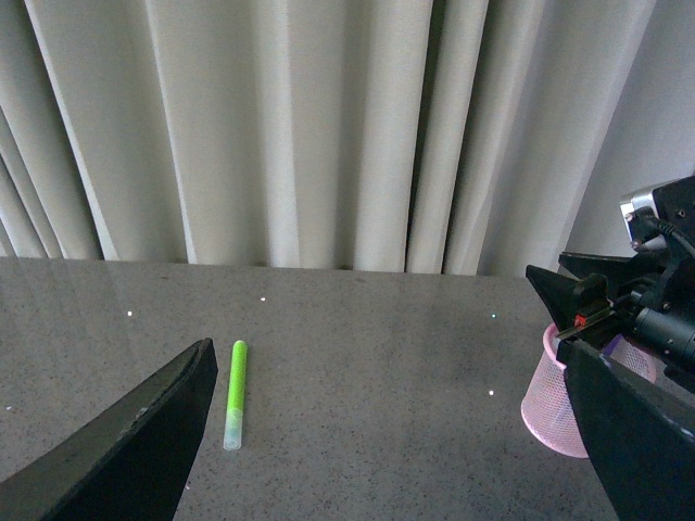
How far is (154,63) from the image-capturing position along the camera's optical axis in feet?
1.655

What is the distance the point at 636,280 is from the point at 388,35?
375 millimetres

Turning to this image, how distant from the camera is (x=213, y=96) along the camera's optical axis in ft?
1.766

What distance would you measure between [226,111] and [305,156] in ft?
0.385

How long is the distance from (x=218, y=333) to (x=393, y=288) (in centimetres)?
25.4

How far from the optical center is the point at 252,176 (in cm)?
62.4

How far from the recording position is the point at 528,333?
0.559 meters

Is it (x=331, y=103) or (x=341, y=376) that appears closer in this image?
(x=341, y=376)

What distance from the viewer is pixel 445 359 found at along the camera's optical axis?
508 mm

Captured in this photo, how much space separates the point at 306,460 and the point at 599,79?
1.769 feet

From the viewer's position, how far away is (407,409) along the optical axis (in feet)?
1.450

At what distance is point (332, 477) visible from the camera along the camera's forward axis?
37.5 centimetres

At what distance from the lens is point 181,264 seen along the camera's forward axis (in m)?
0.662

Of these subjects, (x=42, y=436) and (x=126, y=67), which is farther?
(x=126, y=67)

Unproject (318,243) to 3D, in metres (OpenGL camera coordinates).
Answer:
(-0.043, 0.035, -0.654)

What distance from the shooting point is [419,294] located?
0.622 m

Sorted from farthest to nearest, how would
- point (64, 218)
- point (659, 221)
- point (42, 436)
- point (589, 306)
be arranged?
point (64, 218)
point (42, 436)
point (589, 306)
point (659, 221)

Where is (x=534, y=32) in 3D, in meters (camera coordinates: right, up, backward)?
(0.207, 0.259, -0.473)

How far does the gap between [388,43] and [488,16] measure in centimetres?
11.9

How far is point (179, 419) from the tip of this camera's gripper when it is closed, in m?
0.046

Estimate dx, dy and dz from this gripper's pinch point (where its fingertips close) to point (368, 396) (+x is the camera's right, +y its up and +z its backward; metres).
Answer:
(0.014, -0.115, -0.353)

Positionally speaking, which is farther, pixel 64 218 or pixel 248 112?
pixel 64 218

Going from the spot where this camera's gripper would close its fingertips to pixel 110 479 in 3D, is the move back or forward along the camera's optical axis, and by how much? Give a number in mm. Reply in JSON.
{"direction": "back", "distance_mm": 38}

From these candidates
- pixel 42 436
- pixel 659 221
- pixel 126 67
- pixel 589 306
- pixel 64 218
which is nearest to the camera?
pixel 659 221

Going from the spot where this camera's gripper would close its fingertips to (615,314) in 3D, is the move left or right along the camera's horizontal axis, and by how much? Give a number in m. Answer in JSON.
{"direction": "right", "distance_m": 0.163}

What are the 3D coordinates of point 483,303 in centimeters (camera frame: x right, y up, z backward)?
(19.3, -5.1, -61.1)

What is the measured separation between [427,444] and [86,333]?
16.34 inches
